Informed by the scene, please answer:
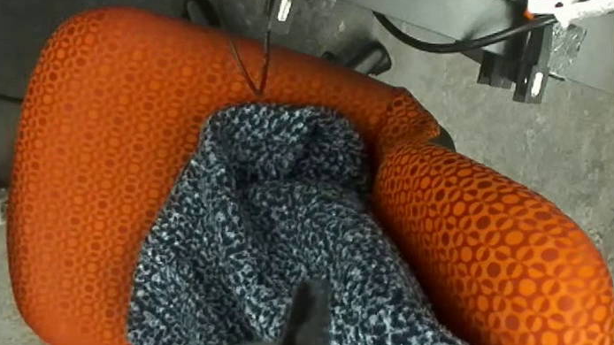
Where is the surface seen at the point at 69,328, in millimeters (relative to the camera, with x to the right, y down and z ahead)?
(-341, 228, 968)

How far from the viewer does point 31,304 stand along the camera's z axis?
38.01 inches

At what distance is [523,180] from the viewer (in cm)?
148.3

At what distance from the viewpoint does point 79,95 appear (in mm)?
869

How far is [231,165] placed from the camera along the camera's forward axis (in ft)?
2.59

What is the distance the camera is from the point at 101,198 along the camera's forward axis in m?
0.91

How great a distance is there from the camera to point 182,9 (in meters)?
1.39

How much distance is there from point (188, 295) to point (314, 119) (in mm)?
269

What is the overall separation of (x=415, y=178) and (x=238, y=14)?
883 millimetres

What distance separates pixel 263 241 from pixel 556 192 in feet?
3.31

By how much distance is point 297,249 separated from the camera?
70.1 centimetres

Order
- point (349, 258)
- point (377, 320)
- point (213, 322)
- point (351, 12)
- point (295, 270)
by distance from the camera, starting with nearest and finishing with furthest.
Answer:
point (377, 320)
point (349, 258)
point (295, 270)
point (213, 322)
point (351, 12)

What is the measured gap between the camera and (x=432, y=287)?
22.77 inches

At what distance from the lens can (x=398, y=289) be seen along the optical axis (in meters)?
0.54

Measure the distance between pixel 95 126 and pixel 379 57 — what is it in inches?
25.53

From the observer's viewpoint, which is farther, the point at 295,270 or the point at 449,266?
the point at 295,270

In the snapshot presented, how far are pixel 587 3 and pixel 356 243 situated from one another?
301 mm

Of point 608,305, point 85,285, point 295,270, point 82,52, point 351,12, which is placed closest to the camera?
point 608,305

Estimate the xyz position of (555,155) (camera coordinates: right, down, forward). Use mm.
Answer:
(577, -41, 1467)

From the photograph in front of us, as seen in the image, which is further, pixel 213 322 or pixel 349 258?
pixel 213 322

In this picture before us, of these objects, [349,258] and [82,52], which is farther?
[82,52]

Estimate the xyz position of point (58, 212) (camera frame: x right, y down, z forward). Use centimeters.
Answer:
(-33.4, 5.6, 92.1)

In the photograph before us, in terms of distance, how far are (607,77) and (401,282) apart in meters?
0.28
